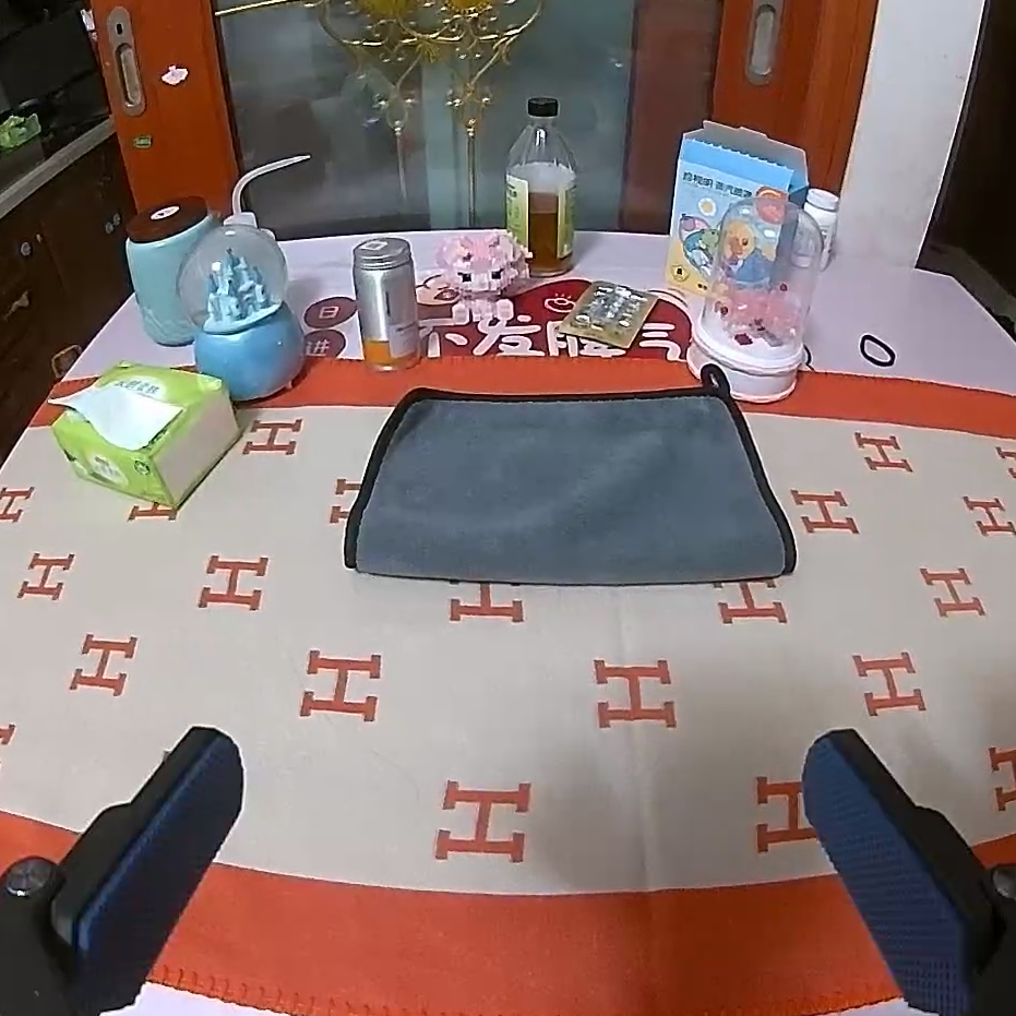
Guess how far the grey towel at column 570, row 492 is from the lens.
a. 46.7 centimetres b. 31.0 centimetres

a

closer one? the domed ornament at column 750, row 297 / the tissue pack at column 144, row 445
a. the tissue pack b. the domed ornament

a

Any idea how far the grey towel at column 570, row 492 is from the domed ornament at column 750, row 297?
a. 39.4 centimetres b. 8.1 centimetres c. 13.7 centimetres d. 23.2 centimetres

d

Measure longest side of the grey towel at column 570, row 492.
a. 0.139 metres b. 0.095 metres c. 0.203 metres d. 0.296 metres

d

